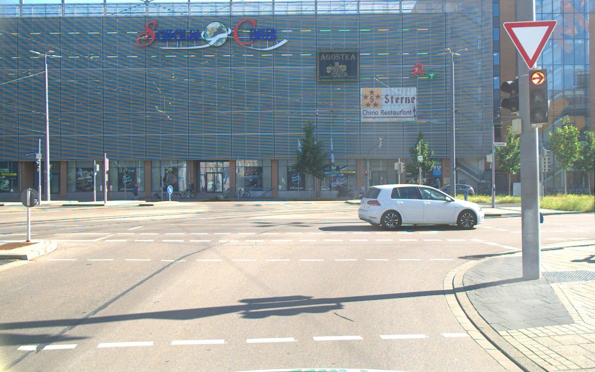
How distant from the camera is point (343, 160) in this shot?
207 ft

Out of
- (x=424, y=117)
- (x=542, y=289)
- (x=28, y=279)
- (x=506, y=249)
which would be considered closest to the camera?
(x=542, y=289)

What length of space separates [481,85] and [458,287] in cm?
5982

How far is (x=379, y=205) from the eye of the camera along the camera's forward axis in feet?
53.0

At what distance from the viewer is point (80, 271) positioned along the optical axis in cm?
845

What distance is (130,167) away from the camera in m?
63.5

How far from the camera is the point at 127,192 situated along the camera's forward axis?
63415 millimetres

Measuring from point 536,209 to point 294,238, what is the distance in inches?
682

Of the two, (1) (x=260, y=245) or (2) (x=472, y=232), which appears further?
(2) (x=472, y=232)

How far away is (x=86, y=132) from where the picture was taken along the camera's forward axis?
63.0 metres

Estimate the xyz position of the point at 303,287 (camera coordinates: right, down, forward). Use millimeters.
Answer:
(23, 1517, 7603)

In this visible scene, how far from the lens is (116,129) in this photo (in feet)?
207

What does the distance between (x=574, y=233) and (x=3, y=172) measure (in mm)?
67071

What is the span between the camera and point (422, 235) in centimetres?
1461

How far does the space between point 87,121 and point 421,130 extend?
41.0 meters

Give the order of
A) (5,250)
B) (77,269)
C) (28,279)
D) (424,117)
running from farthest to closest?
1. (424,117)
2. (5,250)
3. (77,269)
4. (28,279)

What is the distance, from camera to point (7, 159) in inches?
2485

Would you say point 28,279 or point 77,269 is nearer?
point 28,279

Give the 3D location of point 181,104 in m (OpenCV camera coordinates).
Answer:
(-15.13, -9.39, 62.84)

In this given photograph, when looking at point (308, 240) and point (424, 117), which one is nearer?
point (308, 240)

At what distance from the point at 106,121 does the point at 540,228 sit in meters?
57.6

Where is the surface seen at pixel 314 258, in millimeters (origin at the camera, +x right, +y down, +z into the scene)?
(250, 1477, 10248)

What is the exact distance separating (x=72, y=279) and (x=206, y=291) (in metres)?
2.28
